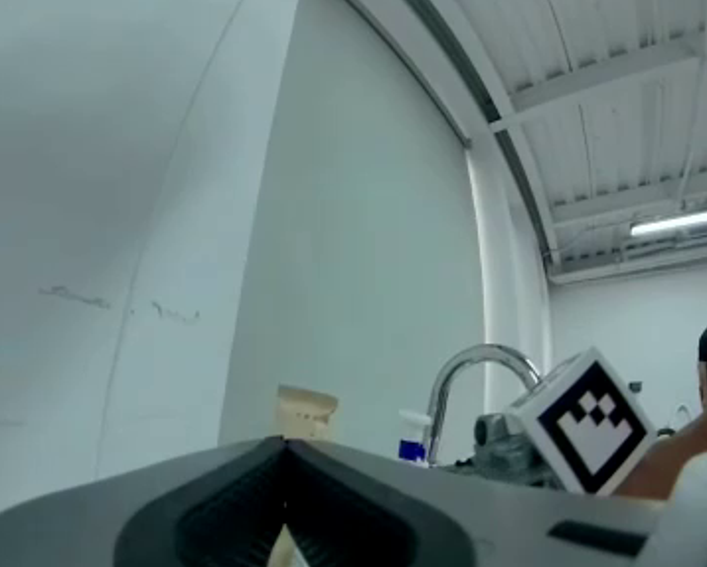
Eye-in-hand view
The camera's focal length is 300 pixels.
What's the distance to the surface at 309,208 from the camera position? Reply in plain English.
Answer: From the lens, the surface at 309,208 is about 0.606 m away.
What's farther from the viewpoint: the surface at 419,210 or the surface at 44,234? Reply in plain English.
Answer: Looking at the surface at 419,210 and the surface at 44,234, the one further back is the surface at 419,210.
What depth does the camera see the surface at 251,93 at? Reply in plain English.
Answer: The camera is separated from the surface at 251,93 by 0.311 m.
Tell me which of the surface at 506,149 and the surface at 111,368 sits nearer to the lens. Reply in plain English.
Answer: The surface at 506,149 and the surface at 111,368 differ in depth, and the closer of them is the surface at 111,368.
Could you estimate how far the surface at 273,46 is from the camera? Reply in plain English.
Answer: From the viewpoint of this photo, the surface at 273,46 is 0.360 m away.
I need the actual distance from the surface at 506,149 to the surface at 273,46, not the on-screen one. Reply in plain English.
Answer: Measured in 3D, the distance from the surface at 506,149 to the surface at 273,46 is 2.554 m.
